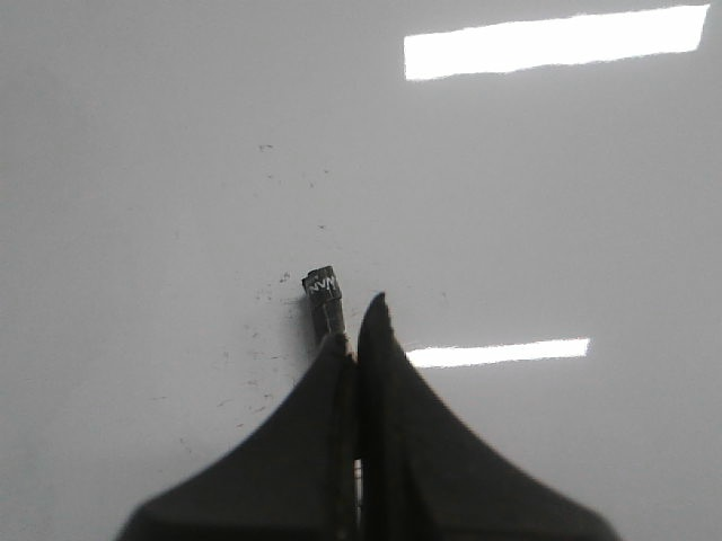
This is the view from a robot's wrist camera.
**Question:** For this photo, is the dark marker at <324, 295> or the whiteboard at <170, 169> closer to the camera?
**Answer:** the dark marker

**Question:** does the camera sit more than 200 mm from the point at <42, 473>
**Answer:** yes

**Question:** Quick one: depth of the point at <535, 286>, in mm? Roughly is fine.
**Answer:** approximately 350 mm

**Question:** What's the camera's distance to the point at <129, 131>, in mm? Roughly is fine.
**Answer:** approximately 378 mm

